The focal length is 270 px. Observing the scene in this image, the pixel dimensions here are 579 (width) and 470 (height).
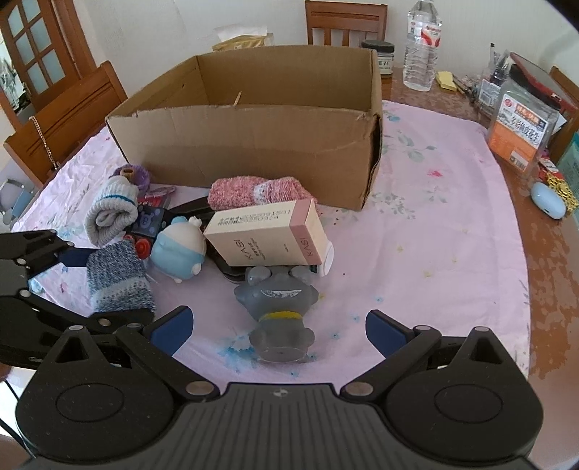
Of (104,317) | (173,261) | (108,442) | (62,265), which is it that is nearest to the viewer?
(108,442)

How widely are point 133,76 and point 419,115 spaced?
1997 millimetres

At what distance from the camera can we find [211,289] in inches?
8.65

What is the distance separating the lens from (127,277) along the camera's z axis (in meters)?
0.186

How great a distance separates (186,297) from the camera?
8.57 inches

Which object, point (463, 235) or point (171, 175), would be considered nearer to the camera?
point (463, 235)

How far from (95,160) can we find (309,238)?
44.1 centimetres

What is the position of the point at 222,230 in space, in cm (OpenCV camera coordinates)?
(-4.0, -1.2, 18.2)

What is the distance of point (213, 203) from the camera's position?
0.210 meters

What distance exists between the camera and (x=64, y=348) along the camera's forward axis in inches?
2.41

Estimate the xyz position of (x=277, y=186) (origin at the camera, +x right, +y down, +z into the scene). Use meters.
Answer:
(-0.002, -0.044, 0.191)

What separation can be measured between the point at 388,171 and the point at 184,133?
0.717 ft

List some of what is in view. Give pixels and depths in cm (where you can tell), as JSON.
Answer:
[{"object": "pink flowered cloth", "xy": [434, 235], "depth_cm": 22.4}, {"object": "water bottle", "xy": [421, 47]}, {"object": "orange-labelled container", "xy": [521, 122]}]

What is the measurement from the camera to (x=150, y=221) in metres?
0.223

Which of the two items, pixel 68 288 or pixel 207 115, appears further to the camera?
pixel 68 288

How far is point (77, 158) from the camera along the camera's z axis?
41.0 centimetres

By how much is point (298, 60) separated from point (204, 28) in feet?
4.338

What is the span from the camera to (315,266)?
200 millimetres
